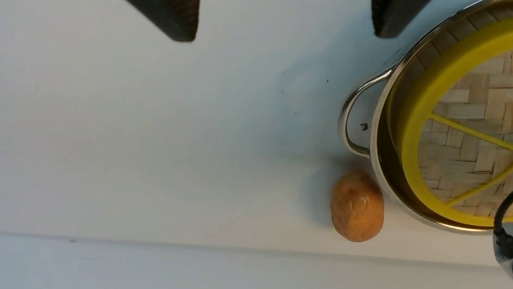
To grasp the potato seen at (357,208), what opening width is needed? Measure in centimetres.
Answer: 6.0
